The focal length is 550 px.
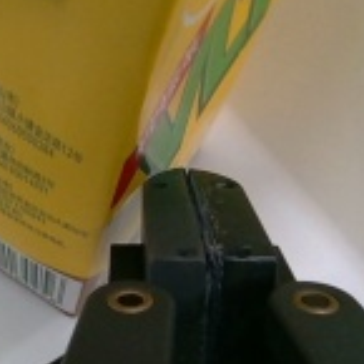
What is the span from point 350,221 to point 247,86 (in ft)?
0.15

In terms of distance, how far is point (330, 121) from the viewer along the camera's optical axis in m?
0.14

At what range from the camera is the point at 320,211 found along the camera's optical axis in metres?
0.16

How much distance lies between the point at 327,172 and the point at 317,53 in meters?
0.03

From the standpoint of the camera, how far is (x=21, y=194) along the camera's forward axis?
0.10 meters

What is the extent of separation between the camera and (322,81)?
0.14 meters

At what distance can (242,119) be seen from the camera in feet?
0.54

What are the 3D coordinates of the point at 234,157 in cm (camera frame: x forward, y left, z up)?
(16.1, -1.5, 0.7)

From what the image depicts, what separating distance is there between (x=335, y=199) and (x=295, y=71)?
0.04 m

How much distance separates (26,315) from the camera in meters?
0.12

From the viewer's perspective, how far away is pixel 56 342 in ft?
0.40

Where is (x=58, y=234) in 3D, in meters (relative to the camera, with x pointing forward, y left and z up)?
(0.088, 0.020, -0.009)

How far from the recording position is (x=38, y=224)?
0.322 ft

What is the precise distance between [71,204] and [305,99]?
3.03 inches
